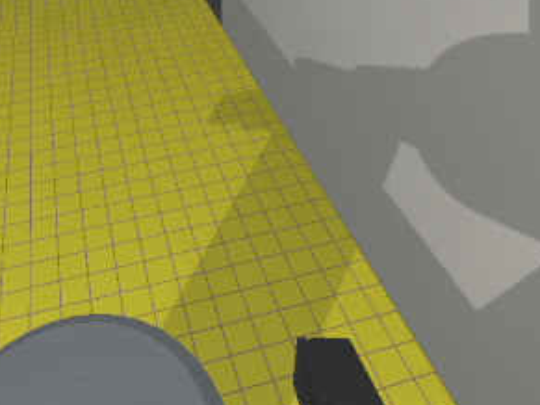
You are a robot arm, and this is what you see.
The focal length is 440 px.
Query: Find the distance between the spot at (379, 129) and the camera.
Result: About 37.6 centimeters
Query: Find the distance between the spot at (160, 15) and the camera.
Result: About 43.9 centimeters
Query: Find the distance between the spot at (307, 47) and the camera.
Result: About 45.6 centimeters
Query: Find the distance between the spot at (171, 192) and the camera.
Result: About 28.8 centimeters
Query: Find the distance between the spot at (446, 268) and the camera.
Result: About 34.5 centimeters
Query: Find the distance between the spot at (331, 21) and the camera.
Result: About 40.2 centimeters
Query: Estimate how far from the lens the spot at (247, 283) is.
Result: About 25.3 centimeters
